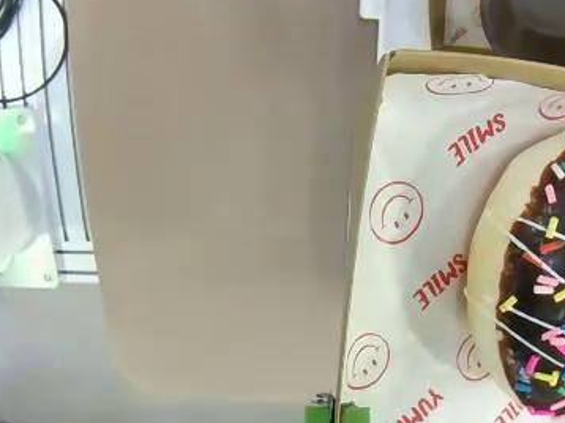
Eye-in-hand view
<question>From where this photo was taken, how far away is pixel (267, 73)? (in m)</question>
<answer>Maybe 0.466 m.</answer>
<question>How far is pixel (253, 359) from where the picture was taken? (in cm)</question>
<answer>Looks like 57.8 cm.</answer>
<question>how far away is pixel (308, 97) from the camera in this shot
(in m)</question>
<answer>About 0.472 m from the camera.</answer>
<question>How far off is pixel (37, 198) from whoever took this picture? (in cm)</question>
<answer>The camera is 66.3 cm from pixel (37, 198).</answer>
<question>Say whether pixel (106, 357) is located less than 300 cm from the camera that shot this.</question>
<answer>Yes</answer>
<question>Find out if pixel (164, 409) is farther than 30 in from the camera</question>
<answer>Yes</answer>
